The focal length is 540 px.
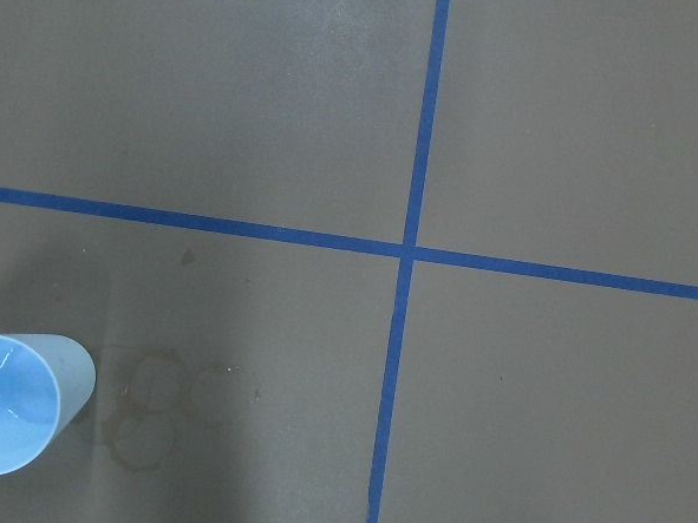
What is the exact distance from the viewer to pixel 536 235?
0.41 m

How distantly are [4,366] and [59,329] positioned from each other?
41 millimetres

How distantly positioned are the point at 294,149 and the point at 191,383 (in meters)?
0.18

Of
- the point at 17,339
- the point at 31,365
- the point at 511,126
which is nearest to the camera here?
the point at 17,339

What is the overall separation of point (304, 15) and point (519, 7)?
16.1cm

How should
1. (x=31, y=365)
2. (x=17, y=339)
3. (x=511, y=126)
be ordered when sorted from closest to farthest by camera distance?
(x=17, y=339) < (x=31, y=365) < (x=511, y=126)

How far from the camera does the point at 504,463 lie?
404 mm

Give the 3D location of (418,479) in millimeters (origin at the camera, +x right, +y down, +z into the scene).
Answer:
(51, 161, 398)

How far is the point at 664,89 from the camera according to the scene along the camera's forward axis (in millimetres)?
418

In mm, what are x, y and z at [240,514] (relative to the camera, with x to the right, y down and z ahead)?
(-77, 180, 386)

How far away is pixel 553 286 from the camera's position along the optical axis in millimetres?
409

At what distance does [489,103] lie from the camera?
1.330 ft

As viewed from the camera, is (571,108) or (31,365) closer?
(31,365)

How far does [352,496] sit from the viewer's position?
0.39m

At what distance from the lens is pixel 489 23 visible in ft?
1.33

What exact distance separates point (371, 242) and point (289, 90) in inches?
4.87

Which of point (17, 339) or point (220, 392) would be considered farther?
point (220, 392)

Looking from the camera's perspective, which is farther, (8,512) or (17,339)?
(8,512)

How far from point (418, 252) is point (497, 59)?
155mm

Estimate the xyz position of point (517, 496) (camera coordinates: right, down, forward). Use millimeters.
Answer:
(127, 176, 405)

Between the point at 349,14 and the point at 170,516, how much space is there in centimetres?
38.0

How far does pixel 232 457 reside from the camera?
0.39 meters

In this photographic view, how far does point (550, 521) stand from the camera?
40.7 centimetres
